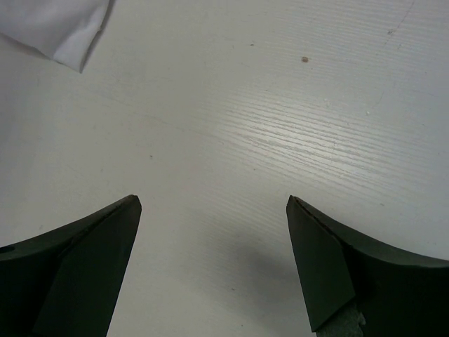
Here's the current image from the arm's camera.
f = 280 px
**Question:** What lateral offset do the fingertips have to make up to be aligned with the white t-shirt seen at (63,28)?
**Answer:** Best guess: 19.5 cm to the left.

**Question:** Determine if the end effector, advanced 20 cm along its pointing direction, would still be short of the white t-shirt seen at (63,28).
**Answer:** Yep.

